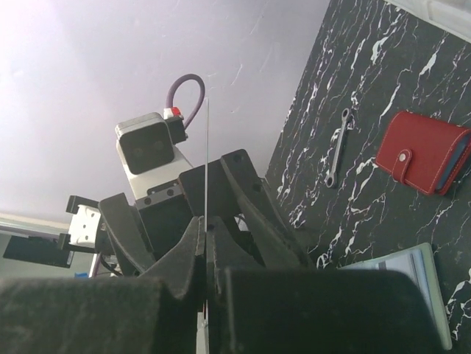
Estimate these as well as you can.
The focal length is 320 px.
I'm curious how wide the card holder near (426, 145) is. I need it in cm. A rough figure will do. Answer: 10 cm
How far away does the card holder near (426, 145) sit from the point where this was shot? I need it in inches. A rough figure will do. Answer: 14 in
